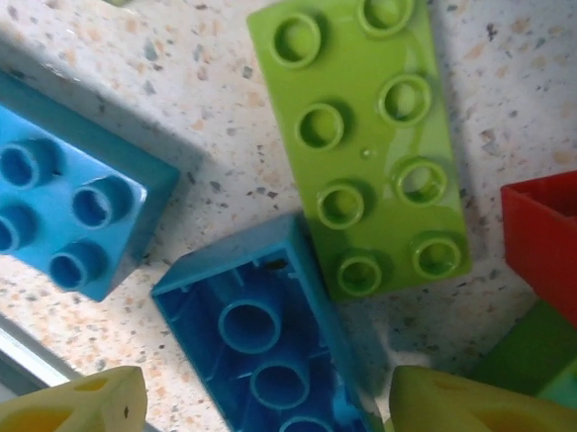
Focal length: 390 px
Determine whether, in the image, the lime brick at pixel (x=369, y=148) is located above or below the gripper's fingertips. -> In the image, the lime brick at pixel (x=369, y=148) is above the gripper's fingertips.
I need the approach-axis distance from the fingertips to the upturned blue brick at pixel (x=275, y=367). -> That'd be 0.2 inches.
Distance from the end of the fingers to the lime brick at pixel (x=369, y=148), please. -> My estimate: 2.3 inches.
